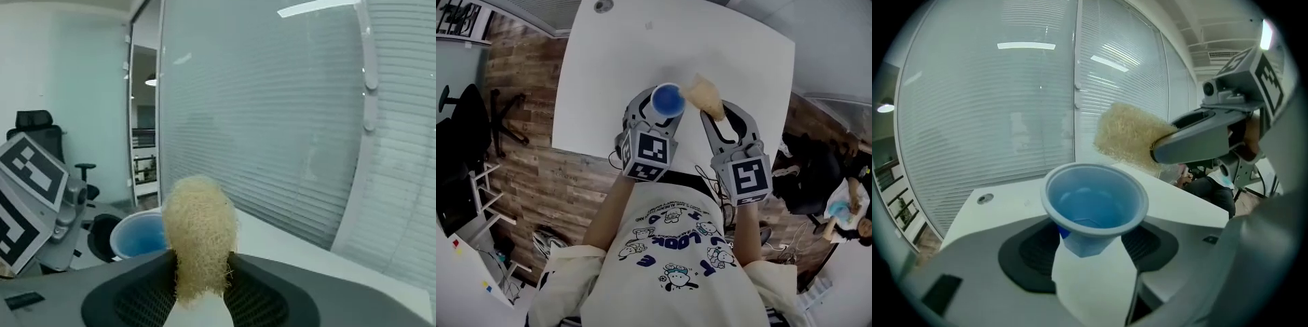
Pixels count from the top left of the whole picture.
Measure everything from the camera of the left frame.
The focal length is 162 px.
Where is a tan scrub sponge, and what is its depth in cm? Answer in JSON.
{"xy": [200, 240], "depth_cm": 9.6}
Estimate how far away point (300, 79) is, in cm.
38.0
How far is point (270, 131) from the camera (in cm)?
48.3
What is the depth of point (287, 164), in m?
0.454
